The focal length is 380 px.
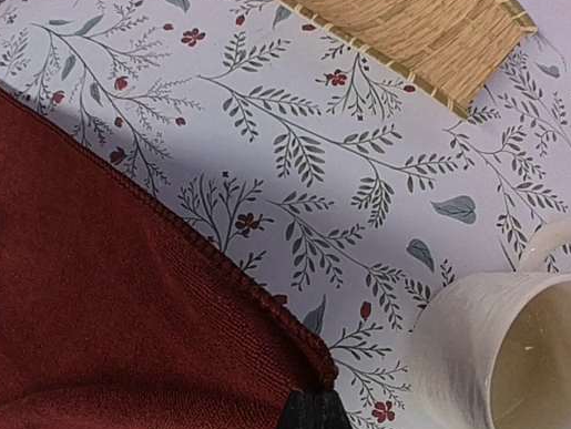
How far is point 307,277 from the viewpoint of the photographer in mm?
212

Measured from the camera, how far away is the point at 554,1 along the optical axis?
22.1cm

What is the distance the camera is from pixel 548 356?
0.576 ft

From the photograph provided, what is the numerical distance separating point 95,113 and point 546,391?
335mm

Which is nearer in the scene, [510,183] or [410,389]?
[410,389]

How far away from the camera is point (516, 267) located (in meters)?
0.213

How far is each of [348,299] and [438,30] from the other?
194 mm

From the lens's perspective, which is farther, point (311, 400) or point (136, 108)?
point (136, 108)

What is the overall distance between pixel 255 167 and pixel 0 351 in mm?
207

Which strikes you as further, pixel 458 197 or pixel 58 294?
pixel 458 197

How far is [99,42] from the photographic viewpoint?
24.5 centimetres

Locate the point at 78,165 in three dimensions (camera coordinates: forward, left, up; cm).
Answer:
(22.5, 13.9, 3.2)

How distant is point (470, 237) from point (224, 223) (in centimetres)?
15.2

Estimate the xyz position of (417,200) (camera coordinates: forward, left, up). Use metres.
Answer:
(0.222, -0.081, 0.009)

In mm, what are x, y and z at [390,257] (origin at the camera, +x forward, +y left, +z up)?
(214, -62, -25)

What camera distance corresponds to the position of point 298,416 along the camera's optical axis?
7.8 centimetres

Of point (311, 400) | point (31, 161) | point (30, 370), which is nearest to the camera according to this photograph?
point (311, 400)

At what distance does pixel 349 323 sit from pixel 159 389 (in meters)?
0.113

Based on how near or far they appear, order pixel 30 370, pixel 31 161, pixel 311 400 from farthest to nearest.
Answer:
pixel 31 161, pixel 30 370, pixel 311 400

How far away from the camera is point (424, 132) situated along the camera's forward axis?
232mm

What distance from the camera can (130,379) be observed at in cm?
18.5

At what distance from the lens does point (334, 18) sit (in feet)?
0.734

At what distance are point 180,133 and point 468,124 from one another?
0.192 m
